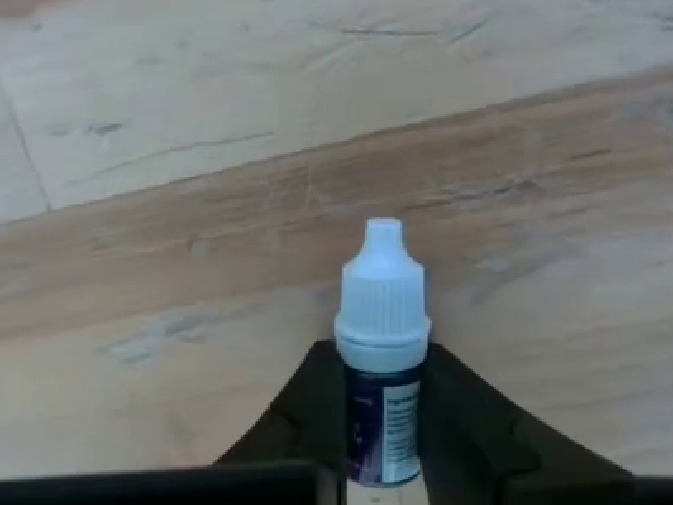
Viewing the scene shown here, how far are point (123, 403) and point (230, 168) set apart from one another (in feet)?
0.189

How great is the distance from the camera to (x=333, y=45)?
87mm

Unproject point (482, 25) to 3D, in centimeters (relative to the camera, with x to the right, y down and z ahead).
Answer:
(2.2, -3.5, 8.3)

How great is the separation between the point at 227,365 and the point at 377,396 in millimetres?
33

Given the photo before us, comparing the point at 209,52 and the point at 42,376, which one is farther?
the point at 42,376

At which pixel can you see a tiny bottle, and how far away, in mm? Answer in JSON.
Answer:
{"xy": [381, 355], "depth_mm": 90}

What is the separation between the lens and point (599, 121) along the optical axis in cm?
8.5

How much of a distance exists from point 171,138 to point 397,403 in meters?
0.061

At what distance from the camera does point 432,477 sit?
0.085 metres

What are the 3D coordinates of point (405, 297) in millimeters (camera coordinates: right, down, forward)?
(12, 8, 91)

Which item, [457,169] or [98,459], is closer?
[457,169]

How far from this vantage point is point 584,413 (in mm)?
99

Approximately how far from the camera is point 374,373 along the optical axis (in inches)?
3.55

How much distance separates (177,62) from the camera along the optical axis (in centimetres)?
9.2

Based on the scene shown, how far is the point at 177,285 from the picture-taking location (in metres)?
0.103

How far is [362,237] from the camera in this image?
3.76 inches

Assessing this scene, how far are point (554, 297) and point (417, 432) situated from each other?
0.034m
